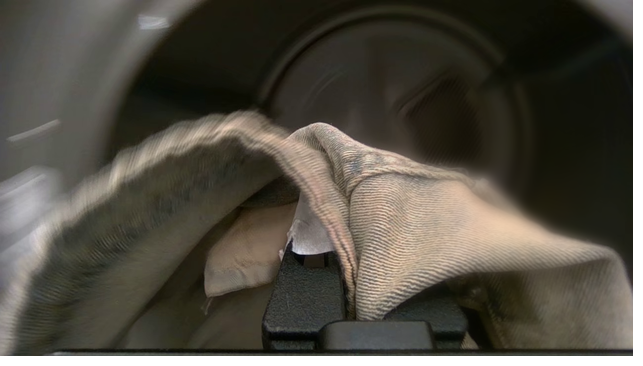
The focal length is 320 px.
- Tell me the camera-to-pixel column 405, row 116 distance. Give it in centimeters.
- roughly 75.1 cm
